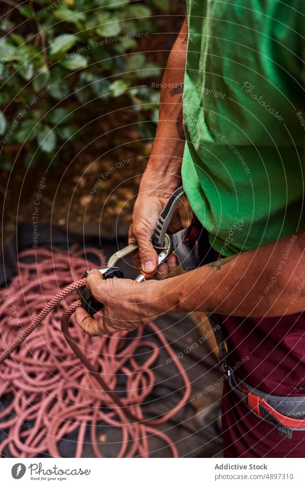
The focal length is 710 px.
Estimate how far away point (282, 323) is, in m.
0.997
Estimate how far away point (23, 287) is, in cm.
184.9
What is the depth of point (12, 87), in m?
1.745
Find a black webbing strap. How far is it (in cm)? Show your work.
Pixel: (166, 218)
Edge pixels: (154, 245), (181, 186)
Size in pixels = √((181 − 154)² + (245 − 186)²) = 65 px
Actual size ≈ 10.8 cm
Depth = focal length × actual size / size in pixels = 710 × 10.8 / 65 = 118.0 cm
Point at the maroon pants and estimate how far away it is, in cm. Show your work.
Pixel: (269, 374)
Edge pixels: (256, 457), (270, 317)
Size in pixels = √((270 − 256)² + (457 − 317)²) = 141 px
Actual size ≈ 20.7 cm
Depth = focal length × actual size / size in pixels = 710 × 20.7 / 141 = 104.2 cm
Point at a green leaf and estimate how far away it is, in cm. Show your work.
Pixel: (68, 15)
Edge pixels: (54, 12), (85, 18)
Size in pixels = √((85 − 54)² + (18 − 12)²) = 32 px
Actual size ≈ 7.7 cm
Depth = focal length × actual size / size in pixels = 710 × 7.7 / 32 = 170.8 cm
